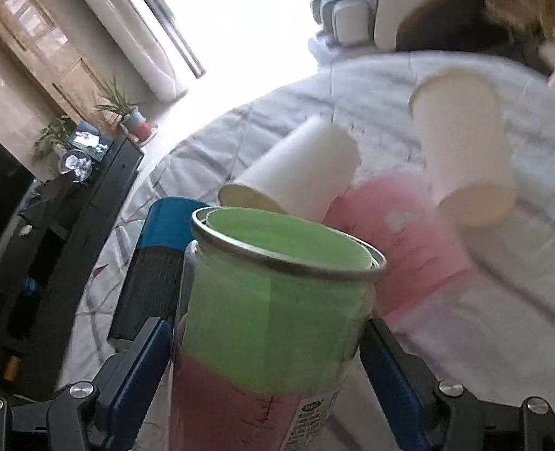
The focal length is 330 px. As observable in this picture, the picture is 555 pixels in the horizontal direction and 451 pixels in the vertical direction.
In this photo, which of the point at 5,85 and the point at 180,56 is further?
the point at 180,56

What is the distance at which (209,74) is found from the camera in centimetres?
242.7

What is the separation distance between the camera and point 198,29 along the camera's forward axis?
2.416 metres

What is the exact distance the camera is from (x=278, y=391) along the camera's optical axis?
0.295 ft

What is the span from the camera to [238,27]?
103.59 inches

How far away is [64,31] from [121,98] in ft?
2.306

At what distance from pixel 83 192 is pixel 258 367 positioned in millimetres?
1783

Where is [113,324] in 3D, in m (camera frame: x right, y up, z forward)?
(-0.104, -0.063, 0.188)

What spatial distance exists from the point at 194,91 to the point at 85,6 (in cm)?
118.0

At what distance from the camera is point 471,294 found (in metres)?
0.169

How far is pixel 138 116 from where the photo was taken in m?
2.079

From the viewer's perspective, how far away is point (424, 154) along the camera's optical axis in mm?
198

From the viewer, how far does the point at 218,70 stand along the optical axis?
2.411 m

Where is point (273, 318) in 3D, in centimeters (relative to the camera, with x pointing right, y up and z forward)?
(-0.1, -2.5, 8.8)

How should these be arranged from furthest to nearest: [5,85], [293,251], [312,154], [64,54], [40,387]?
[64,54] > [5,85] > [40,387] > [312,154] > [293,251]

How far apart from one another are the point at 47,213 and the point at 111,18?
1543mm

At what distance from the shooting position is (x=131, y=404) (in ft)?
0.245

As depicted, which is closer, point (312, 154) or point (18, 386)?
point (312, 154)

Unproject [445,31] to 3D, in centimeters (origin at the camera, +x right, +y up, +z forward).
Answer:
(85.1, 98.3, 131.2)

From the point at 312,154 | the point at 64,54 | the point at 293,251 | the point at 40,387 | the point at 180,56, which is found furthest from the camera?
the point at 180,56

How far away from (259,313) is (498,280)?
6.24 inches

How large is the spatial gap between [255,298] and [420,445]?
58mm

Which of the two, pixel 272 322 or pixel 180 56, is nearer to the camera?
pixel 272 322
